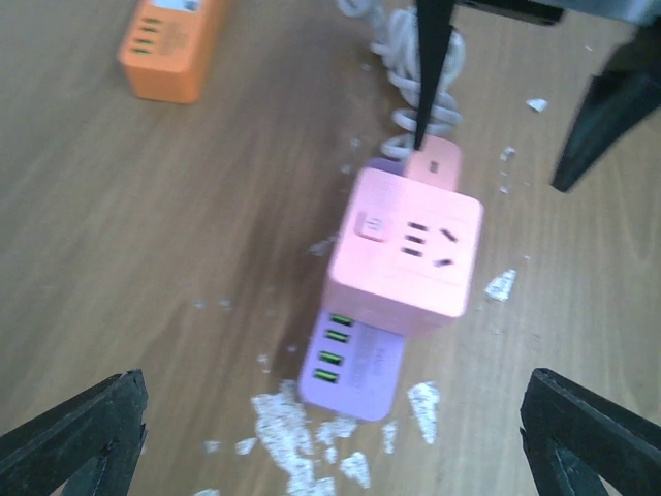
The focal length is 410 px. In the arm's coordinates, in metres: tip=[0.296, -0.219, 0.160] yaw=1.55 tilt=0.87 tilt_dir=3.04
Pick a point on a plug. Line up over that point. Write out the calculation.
Plug: at (352, 362)
Where the gripper would land: (310, 419)
Gap right in the picture ≈ 0.020 m
Gap up in the picture ≈ 0.027 m
Picture right, in the arm's axes = (cos(yaw), sin(yaw)) = (cos(1.55), sin(1.55)) = (0.021, 1.000)
Picture up, in the arm's axes = (-sin(yaw), cos(yaw)) = (-1.000, 0.021)
Move = gap right * picture right + gap up * picture up = 0.020 * (0.021, 1.000) + 0.027 * (-1.000, 0.021) = (-0.027, 0.021) m
Target = tip + move = (0.296, -0.219) + (-0.027, 0.021) = (0.269, -0.198) m
Length of the move = sqrt((-0.027)^2 + 0.021^2) = 0.034 m
Lined up before moving (within 0.02 m)? 0.034 >= 0.02, so no
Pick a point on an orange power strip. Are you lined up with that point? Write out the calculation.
Orange power strip: at (168, 43)
Where the gripper would land: (310, 419)
Gap right in the picture ≈ -0.104 m
Gap up in the picture ≈ 0.247 m
Picture right, in the arm's axes = (cos(yaw), sin(yaw)) = (cos(1.55), sin(1.55)) = (0.021, 1.000)
Picture up, in the arm's axes = (-sin(yaw), cos(yaw)) = (-1.000, 0.021)
Move = gap right * picture right + gap up * picture up = -0.104 * (0.021, 1.000) + 0.247 * (-1.000, 0.021) = (-0.249, -0.099) m
Target = tip + move = (0.296, -0.219) + (-0.249, -0.099) = (0.047, -0.318) m
Length of the move = sqrt((-0.249)^2 + (-0.099)^2) = 0.268 m
Lined up (within 0.02 m)? 0.268 >= 0.02, so no
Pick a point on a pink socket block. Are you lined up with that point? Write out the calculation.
Pink socket block: at (400, 269)
Where the gripper would land: (310, 419)
Gap right in the picture ≈ 0.034 m
Gap up in the picture ≈ 0.057 m
Picture right, in the arm's axes = (cos(yaw), sin(yaw)) = (cos(1.55), sin(1.55)) = (0.021, 1.000)
Picture up, in the arm's axes = (-sin(yaw), cos(yaw)) = (-1.000, 0.021)
Move = gap right * picture right + gap up * picture up = 0.034 * (0.021, 1.000) + 0.057 * (-1.000, 0.021) = (-0.056, 0.035) m
Target = tip + move = (0.296, -0.219) + (-0.056, 0.035) = (0.240, -0.184) m
Length of the move = sqrt((-0.056)^2 + 0.035^2) = 0.066 m
Lined up (within 0.02 m)? 0.066 >= 0.02, so no
